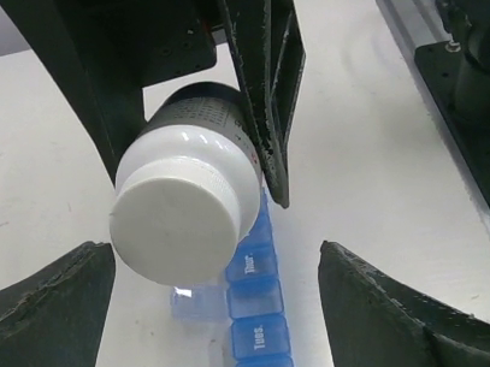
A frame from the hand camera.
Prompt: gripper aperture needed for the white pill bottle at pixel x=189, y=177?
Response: about 5 cm

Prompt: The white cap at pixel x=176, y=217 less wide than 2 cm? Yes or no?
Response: no

